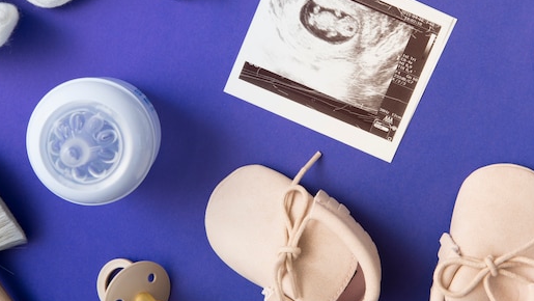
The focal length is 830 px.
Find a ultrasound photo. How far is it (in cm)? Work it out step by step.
Pixel: (339, 54)
Endpoints: (254, 19), (422, 87)
Size in pixels = sqrt((422 - 254)^2 + (87 - 19)^2) = 181 px
Real size ≈ 10.9 cm
Distance from the camera = focal length * real size / size in pixels = 830 * 10.9 / 181 = 50.0 cm
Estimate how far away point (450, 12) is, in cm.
50.2
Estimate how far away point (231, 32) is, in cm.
49.8
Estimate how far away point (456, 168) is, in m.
0.505
